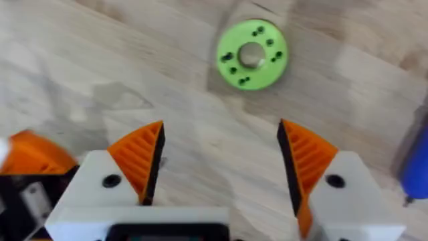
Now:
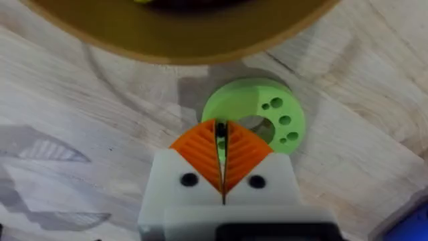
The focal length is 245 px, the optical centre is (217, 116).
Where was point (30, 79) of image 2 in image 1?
[122, 48]
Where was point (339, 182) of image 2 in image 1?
[339, 105]
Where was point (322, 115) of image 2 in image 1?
[303, 42]
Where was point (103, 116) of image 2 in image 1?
[160, 67]
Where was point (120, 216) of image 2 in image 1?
[175, 159]
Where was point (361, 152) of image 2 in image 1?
[346, 72]
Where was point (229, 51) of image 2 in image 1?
moved
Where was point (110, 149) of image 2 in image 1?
[166, 94]
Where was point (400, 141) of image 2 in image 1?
[376, 55]
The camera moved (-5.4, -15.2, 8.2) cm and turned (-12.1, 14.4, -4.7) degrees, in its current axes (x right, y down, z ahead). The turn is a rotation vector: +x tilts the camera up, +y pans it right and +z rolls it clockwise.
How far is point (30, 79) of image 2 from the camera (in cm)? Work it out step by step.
In image 1: (122, 48)
Lens distortion: small
Without the rotation = (122, 48) rotated by (12.1, -14.4, 4.7) degrees = (37, -41)
Disparity in y = -41 - 79 = -120 px
Pixels from centre = -41 - 116 = -157 px
Depth = (focal length × move down - pixels from centre × move ahead) / disparity = (245 × (-15.2) - (-157) × 8.2) / (-120) = (-3724 - (-1287.4)) / (-120) = -2436.6 / (-120) = 20.3 cm
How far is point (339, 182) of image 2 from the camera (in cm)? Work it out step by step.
In image 1: (339, 105)
Lens distortion: small
Without the rotation = (339, 105) rotated by (12.1, -14.4, 4.7) degrees = (274, 62)
Disparity in y = 62 - 182 = -120 px
Pixels from centre = 62 - 116 = -54 px
Depth = (focal length × move down - pixels from centre × move ahead) / disparity = (245 × (-15.2) - (-54) × 8.2) / (-120) = (-3724 - (-442.8)) / (-120) = -3281.2 / (-120) = 27.3 cm
